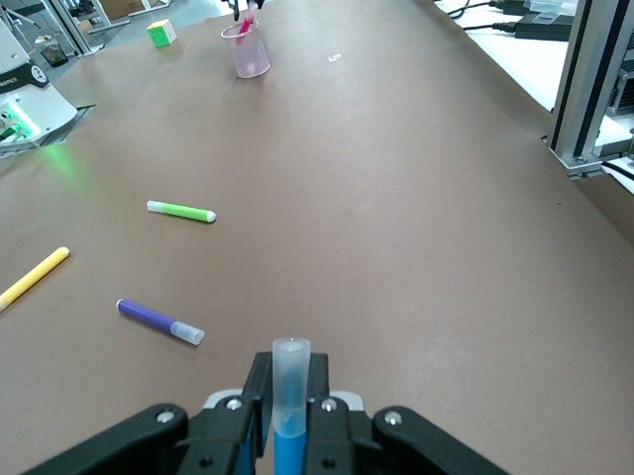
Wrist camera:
Query: Tell me the distance from the viewpoint to the spot at pixel (591, 394).
Result: 28.6 cm
Query: Which one's further back, the spot at pixel (241, 221) or the spot at pixel (482, 385)?
Result: the spot at pixel (241, 221)
Query: The spot at pixel (127, 54) or the spot at pixel (427, 263), which one's closer?
Result: the spot at pixel (427, 263)
Query: Is the distance from the camera to the spot at pixel (488, 190) smaller than the distance from the camera to the spot at pixel (414, 322)?
Result: no
Query: Next, the distance between the spot at pixel (488, 190) and the spot at pixel (482, 385).
Result: 24.7 cm
